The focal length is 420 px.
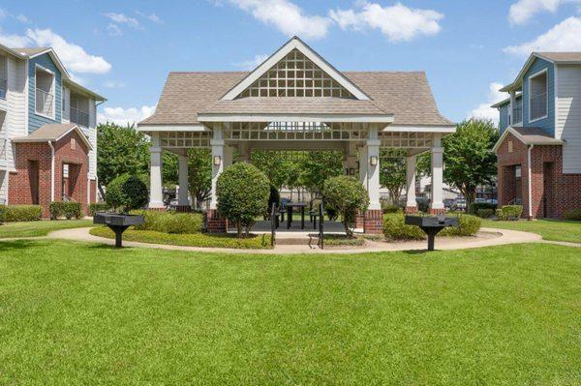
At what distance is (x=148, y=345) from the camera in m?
4.72

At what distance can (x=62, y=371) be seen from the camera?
4098 mm

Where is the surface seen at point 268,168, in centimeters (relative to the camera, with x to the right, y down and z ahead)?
(-201, -224, 3841)

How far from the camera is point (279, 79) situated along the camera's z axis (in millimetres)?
14953

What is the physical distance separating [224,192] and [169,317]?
663cm

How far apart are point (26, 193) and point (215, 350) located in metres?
21.9

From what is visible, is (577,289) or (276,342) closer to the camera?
(276,342)

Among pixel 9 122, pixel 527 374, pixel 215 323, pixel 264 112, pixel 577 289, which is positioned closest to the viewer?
pixel 527 374

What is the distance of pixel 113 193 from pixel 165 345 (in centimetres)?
1241

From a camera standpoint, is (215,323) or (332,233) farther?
(332,233)

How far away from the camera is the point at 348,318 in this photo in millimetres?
5633

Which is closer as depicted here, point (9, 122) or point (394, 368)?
point (394, 368)

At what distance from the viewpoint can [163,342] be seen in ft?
15.8

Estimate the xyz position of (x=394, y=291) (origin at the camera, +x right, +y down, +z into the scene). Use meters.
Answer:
(1.70, 1.62, 6.80)

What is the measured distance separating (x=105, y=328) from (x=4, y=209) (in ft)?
55.0

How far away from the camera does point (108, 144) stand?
3909cm

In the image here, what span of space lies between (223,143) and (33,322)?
386 inches

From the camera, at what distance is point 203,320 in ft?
18.1

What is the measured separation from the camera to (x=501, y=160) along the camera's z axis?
1051 inches

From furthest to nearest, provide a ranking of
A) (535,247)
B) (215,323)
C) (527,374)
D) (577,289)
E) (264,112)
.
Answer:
(264,112)
(535,247)
(577,289)
(215,323)
(527,374)

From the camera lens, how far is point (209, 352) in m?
4.58

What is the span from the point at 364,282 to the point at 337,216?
1308 cm

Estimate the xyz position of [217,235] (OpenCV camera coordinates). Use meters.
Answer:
(-2.27, 1.32, 12.91)
